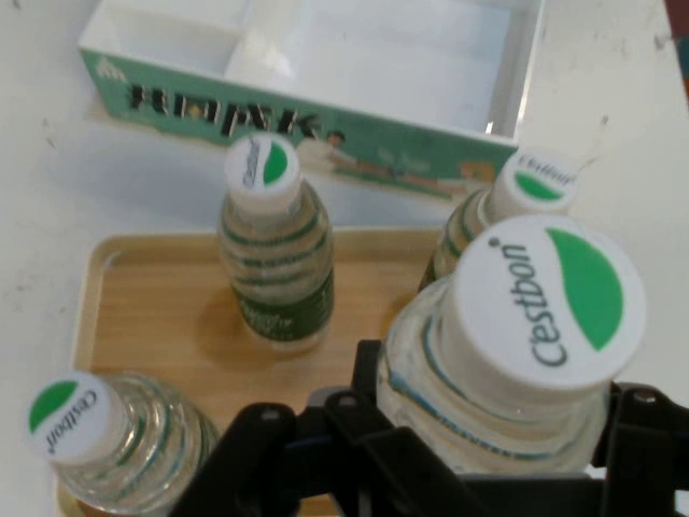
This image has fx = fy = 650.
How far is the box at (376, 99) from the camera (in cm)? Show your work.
Real size ≈ 30.8 cm
Endpoints: (102, 99), (525, 99)
Size in the image = 525 - 102 = 423 px
Depth = focal length · real size / size in the image = 650 · 30.8 / 423 = 47.3 cm
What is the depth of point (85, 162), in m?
0.497
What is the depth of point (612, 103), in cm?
52.1
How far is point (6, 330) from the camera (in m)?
0.441
